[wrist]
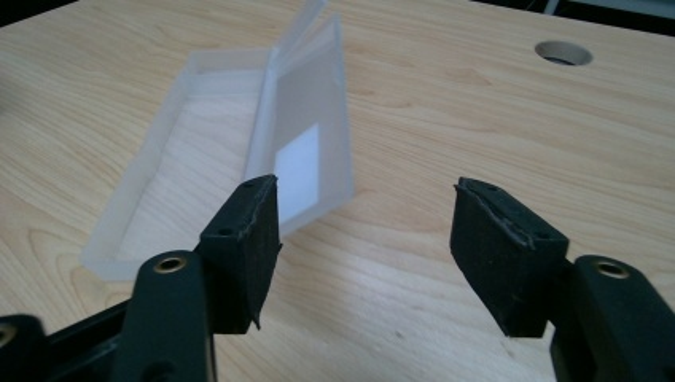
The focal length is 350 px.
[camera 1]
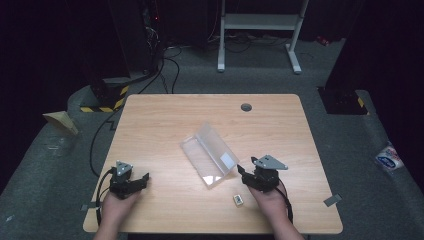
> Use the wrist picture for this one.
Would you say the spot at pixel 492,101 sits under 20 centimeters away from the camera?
No.
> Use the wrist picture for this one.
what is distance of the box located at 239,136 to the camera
It's about 25.2 centimeters away.
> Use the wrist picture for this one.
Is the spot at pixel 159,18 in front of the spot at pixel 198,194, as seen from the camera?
No.
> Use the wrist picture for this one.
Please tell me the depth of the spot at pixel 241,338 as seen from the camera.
I'd estimate 15.6 centimeters.
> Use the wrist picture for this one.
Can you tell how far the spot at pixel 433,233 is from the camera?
Roughly 19.1 centimeters from the viewpoint.
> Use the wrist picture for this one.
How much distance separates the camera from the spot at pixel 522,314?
Close to 7.2 centimeters.
